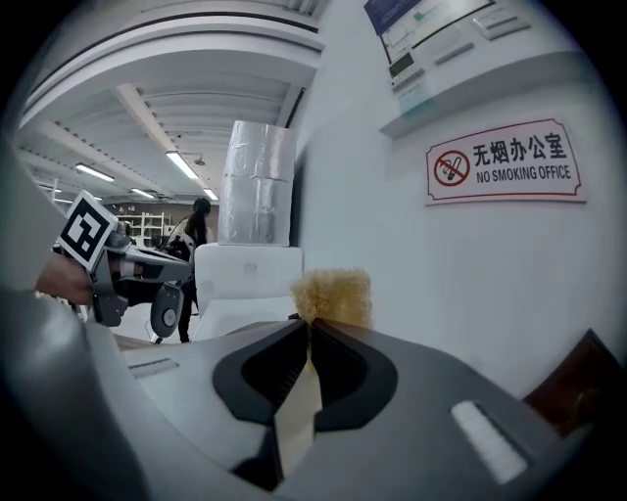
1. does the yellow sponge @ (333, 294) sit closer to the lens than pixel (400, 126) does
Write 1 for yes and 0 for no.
1
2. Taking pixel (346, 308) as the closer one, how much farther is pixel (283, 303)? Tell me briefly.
It's 49.7 cm deeper.
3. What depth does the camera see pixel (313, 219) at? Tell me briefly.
About 64.8 cm.
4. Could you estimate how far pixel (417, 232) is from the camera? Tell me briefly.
About 23.9 cm from the camera.
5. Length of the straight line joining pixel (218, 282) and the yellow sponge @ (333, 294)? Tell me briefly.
About 65.7 cm.
